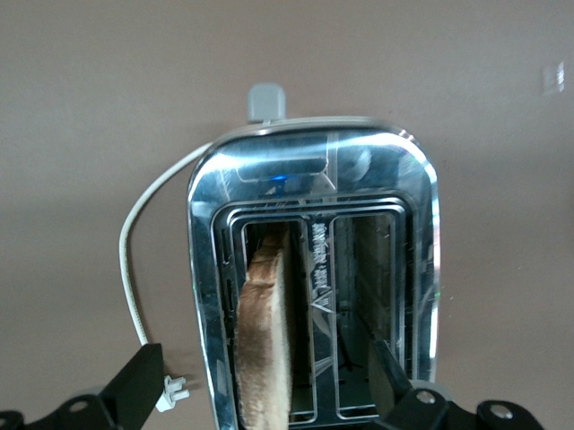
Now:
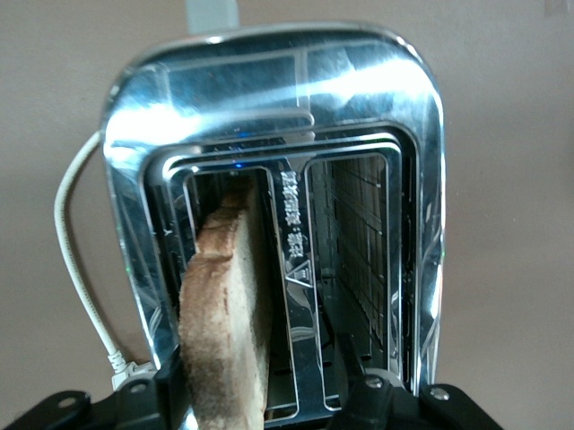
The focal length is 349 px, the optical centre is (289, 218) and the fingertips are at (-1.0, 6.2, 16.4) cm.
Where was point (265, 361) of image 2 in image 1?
[290, 374]
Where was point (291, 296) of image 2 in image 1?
[314, 320]
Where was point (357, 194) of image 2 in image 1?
[372, 241]
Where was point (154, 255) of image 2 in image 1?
[215, 280]
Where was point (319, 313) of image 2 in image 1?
[337, 337]
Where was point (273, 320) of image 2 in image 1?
[297, 343]
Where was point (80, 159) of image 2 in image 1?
[145, 197]
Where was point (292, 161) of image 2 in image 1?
[322, 216]
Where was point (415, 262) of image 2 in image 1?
[414, 298]
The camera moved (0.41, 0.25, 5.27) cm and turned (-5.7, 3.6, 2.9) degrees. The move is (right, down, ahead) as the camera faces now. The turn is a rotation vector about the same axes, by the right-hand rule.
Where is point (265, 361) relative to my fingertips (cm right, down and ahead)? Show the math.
Same point in image 1: (290, 374)
Lens distortion: small
Without the rotation = (290, 374) rotated by (5.7, -3.6, -2.9) degrees = (275, 334)
Shift in y = 334 - 361 = -27 px
Pixels from centre = 334 - 218 = 116 px
Depth = (focal length * move down - pixels from centre * move ahead) / shift = (349 * 0.25 - 116 * 5.27) / (-27) = (87.25 - 611.32) / (-27) = -524.07 / (-27) = 19.4 cm
Right of the camera = (x - centre x) * depth / focal length = (265 - 289) * 19.4 / 349 = -1.3 cm
Down from the camera = (y - centre y) * depth / focal length = (361 - 218) * 19.4 / 349 = 7.9 cm
Offset = (right, down, depth) - fingertips = (-1.3, 7.9, 19.4) - (-1.0, 6.2, 16.4) = (-0.3, 1.7, 3.0) cm
Is that point where the fingertips would close? no
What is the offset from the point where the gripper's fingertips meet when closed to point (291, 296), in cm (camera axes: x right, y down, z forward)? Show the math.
Same point in image 1: (314, 320)
Lens distortion: small, but there's too little parallax to triangulate reliably
Depth by eye ≈ 16.7 cm
Right of the camera = (x - centre x) * depth / focal length = (291 - 289) * 16.7 / 349 = 0.1 cm
Down from the camera = (y - centre y) * depth / focal length = (296 - 218) * 16.7 / 349 = 3.7 cm
Offset = (right, down, depth) - fingertips = (0.1, 3.7, 16.7) - (-1.0, 6.2, 16.4) = (1.1, -2.5, 0.3) cm
Is that point where the fingertips would close? no
